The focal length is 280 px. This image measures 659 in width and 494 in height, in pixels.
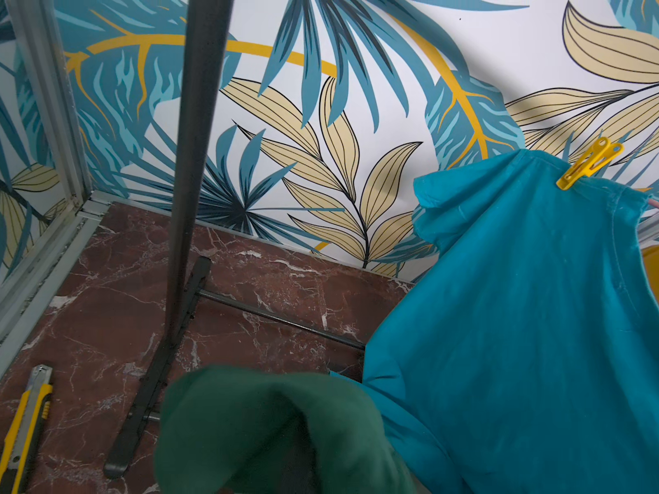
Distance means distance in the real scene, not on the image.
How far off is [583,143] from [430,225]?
1.193ft

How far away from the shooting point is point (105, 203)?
53.7cm

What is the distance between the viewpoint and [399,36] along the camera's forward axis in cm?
39.7

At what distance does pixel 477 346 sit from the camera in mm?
388

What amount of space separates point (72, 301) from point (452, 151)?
695 millimetres

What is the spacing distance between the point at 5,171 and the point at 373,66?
55.3 cm

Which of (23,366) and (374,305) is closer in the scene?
(23,366)

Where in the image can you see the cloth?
(268,427)

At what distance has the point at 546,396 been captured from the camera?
1.000ft

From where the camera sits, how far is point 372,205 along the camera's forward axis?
0.62m

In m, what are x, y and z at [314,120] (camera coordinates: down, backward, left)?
(-0.204, -0.477, 0.027)

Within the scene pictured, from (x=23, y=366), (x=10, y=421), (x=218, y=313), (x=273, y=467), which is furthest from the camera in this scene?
(x=218, y=313)

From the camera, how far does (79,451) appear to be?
33.8 centimetres

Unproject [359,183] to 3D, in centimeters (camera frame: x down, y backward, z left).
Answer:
(-12.4, -58.0, -6.2)

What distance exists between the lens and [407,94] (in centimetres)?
45.6

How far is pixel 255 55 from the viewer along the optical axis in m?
0.40

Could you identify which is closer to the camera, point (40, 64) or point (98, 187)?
point (40, 64)

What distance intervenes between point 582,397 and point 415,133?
1.346 feet
